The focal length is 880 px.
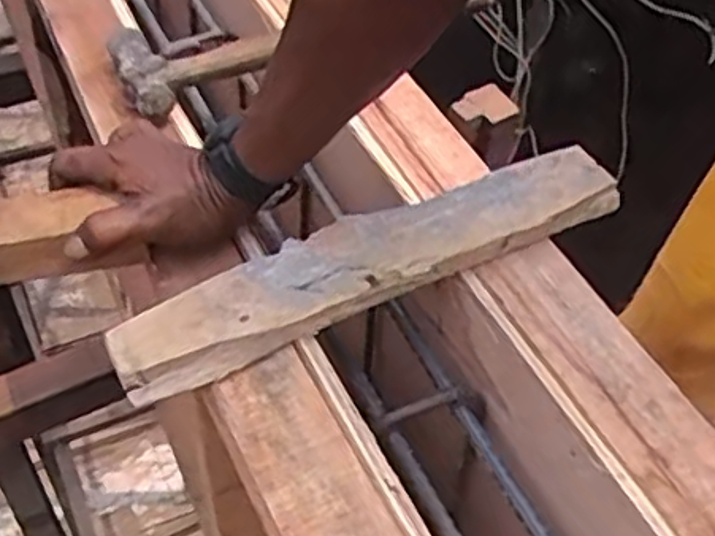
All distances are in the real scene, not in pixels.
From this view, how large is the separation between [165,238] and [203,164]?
0.053 metres

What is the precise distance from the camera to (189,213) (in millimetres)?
533

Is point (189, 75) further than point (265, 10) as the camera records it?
No

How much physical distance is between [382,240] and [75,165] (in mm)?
199

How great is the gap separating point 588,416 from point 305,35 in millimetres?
258

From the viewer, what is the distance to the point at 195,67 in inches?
25.61

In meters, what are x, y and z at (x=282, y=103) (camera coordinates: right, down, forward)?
(-0.042, -0.091, 0.492)

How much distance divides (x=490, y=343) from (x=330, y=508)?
15.6 centimetres

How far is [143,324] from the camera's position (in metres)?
0.502

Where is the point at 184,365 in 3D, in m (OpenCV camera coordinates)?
(-0.099, 0.055, 0.496)

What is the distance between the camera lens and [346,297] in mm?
522

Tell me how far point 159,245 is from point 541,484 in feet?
0.891

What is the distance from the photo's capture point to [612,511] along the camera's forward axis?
484mm

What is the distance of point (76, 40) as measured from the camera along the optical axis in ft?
2.468

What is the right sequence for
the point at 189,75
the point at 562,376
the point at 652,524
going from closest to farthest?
the point at 652,524, the point at 562,376, the point at 189,75

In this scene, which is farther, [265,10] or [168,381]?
[265,10]

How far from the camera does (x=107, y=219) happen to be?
0.514 m

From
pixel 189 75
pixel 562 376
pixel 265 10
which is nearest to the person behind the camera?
pixel 562 376

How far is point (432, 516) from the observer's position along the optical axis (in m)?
0.509

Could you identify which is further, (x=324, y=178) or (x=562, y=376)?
(x=324, y=178)

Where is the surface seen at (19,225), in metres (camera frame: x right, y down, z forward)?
(-0.208, -0.026, 0.530)

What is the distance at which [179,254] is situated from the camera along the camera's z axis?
54.8cm

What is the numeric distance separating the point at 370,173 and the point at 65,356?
1.564 ft
